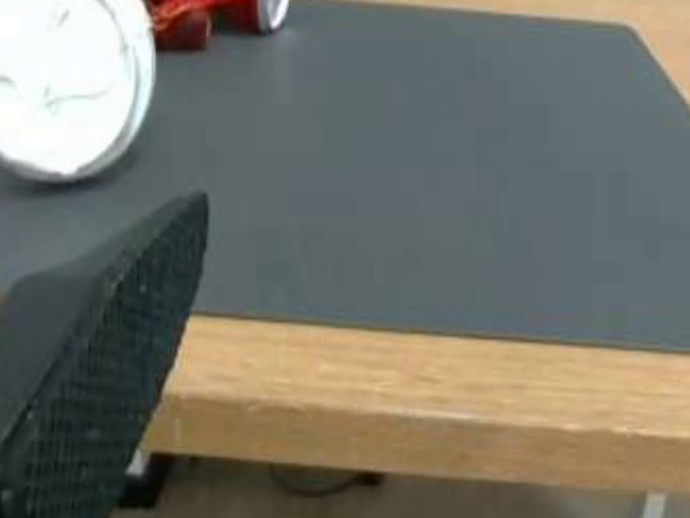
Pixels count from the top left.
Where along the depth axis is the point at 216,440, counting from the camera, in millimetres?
241 mm.

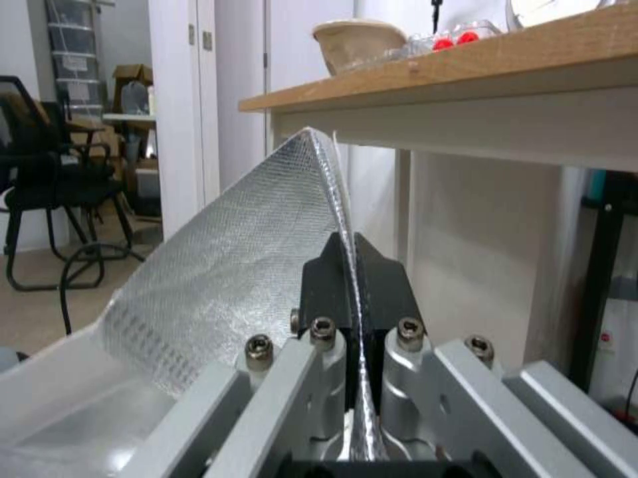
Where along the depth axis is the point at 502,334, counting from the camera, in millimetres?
959 mm.

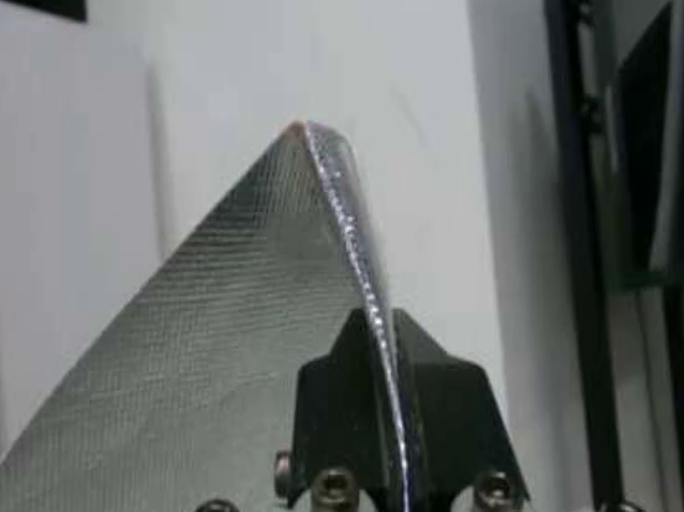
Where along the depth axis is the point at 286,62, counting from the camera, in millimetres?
1232 mm.

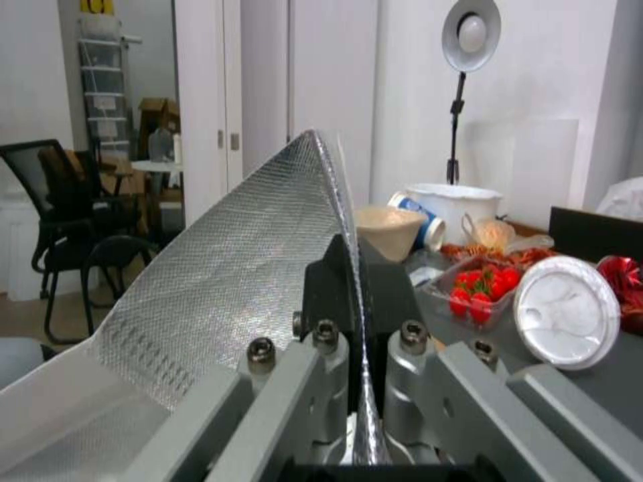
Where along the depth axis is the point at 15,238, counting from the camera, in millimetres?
1990 mm.

